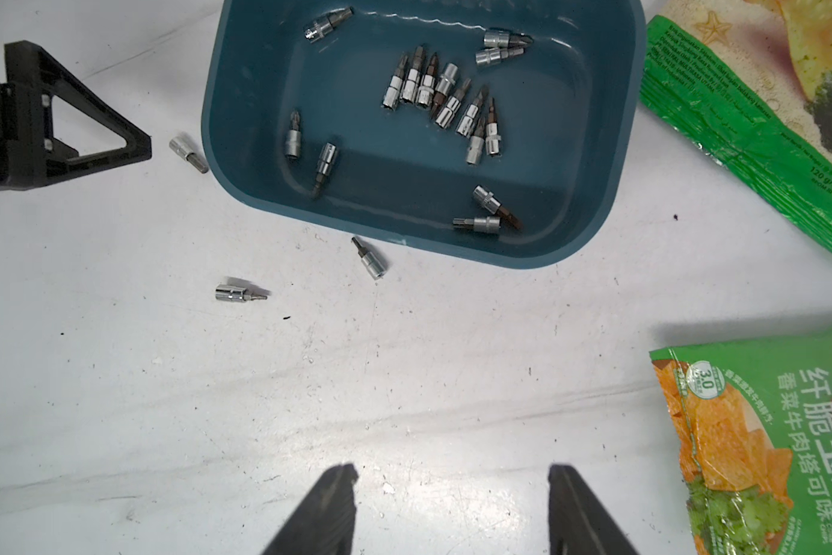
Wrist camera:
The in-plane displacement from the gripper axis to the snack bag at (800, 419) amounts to 0.200m right and 0.095m down.
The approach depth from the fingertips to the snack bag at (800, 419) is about 0.110m.
